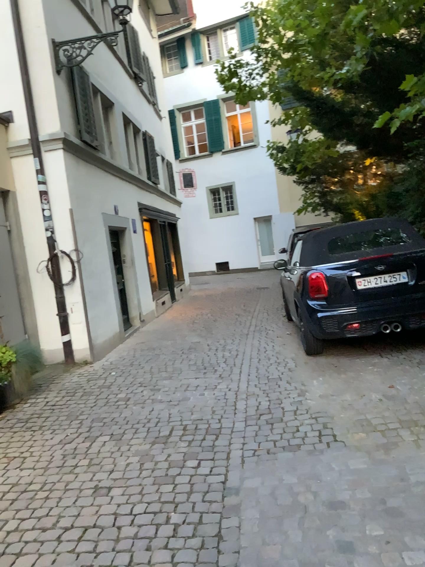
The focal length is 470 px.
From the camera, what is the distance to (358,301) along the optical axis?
16.3 ft

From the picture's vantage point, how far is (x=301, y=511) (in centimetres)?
234

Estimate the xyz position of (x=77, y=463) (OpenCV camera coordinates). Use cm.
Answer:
(-91, 125, 320)

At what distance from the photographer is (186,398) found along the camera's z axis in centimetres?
433

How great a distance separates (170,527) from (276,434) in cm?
116

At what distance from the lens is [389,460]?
2.73 metres

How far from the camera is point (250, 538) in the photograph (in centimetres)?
220

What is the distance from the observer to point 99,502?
8.73 feet

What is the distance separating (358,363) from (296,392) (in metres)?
0.89

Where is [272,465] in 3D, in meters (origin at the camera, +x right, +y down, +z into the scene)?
(0.37, 1.14, 2.87)

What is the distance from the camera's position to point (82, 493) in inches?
109

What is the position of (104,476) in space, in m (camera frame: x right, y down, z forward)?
(-0.67, 1.25, 2.97)

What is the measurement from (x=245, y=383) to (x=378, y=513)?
7.88ft

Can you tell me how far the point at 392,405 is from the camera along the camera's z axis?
3.52 meters

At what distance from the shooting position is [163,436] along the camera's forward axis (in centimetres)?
350
